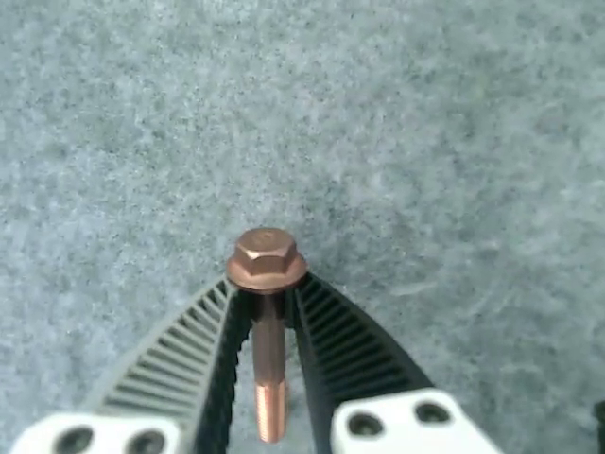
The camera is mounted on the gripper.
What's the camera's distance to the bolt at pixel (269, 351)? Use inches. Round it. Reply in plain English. About 5 inches.
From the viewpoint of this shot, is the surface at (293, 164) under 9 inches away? Yes
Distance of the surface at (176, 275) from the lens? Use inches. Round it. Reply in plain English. I'd estimate 6 inches.
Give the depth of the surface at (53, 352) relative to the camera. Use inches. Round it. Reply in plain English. Looks like 6 inches.
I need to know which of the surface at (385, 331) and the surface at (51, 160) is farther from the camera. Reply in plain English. That's the surface at (51, 160).
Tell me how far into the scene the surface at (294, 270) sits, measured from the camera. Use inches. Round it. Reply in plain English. Depth: 5 inches.
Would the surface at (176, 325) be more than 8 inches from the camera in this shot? No
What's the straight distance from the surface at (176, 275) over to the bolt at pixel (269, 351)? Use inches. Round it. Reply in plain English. ~2 inches
